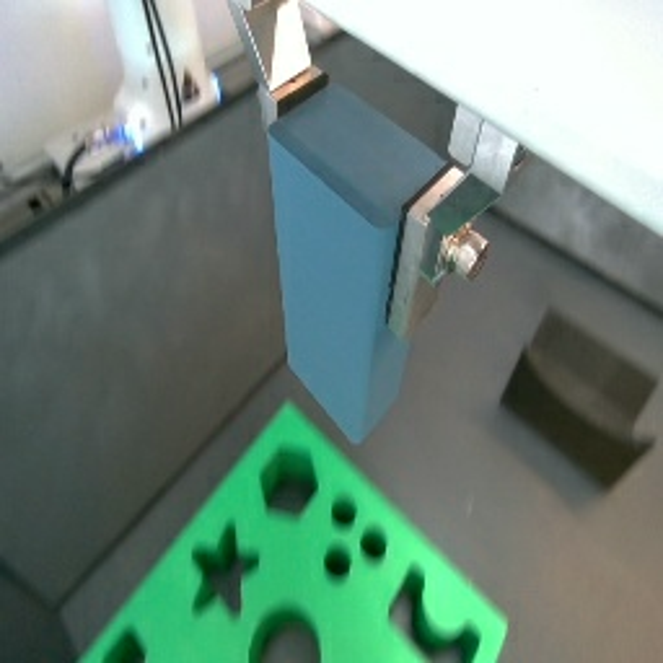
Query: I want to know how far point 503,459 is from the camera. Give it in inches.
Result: roughly 16.5 inches
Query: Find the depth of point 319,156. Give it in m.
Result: roughly 0.128 metres
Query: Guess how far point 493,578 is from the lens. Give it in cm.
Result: roughly 36.4 centimetres
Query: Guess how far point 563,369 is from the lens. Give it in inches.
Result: roughly 18.3 inches
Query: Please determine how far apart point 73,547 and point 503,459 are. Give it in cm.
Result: roughly 41.8 centimetres
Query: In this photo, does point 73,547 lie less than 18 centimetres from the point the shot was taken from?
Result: no
